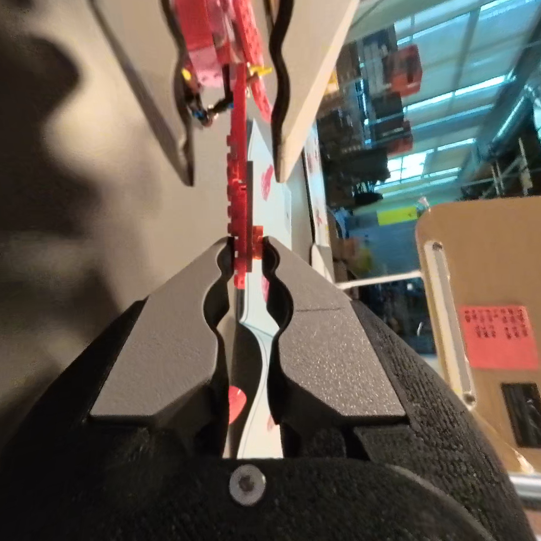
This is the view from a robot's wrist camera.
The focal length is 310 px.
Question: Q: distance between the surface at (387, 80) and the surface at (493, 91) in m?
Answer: 2.798 m.

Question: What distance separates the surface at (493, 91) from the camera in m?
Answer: 5.092 m.

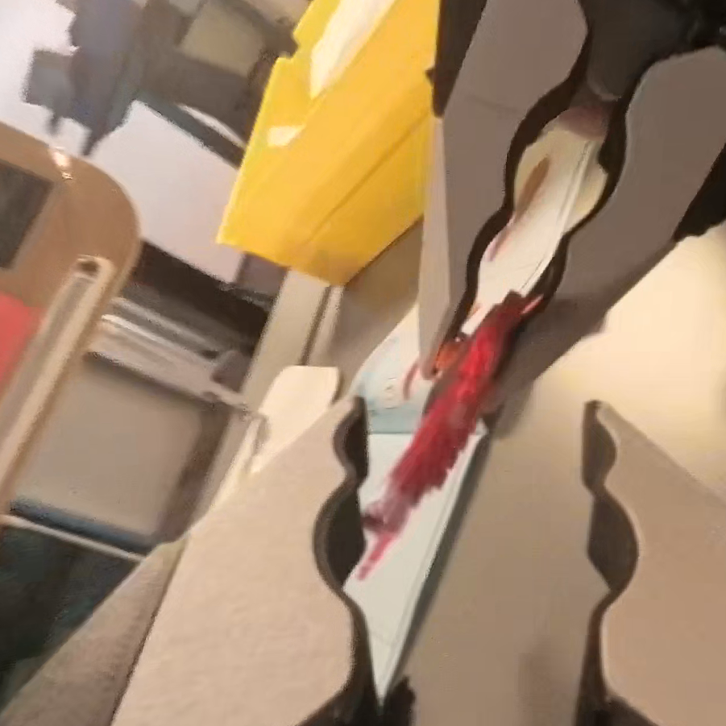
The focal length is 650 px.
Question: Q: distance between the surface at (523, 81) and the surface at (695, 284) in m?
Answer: 0.103 m.

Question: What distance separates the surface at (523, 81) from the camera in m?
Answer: 0.161 m.

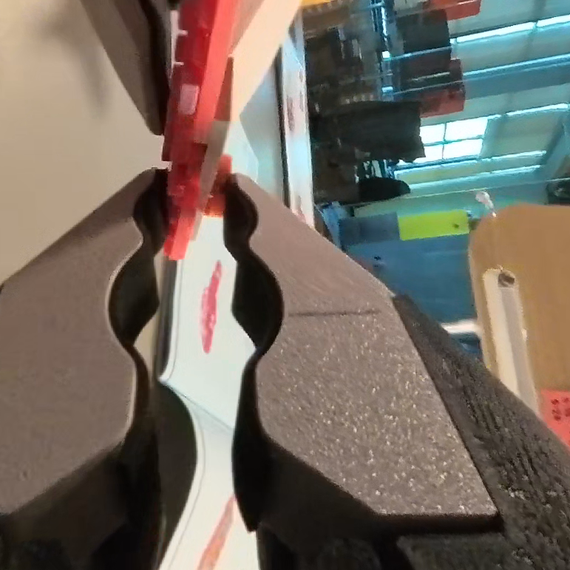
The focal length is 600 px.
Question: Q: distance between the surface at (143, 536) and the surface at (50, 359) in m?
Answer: 0.127 m.

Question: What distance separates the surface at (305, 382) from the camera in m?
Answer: 0.082 m.

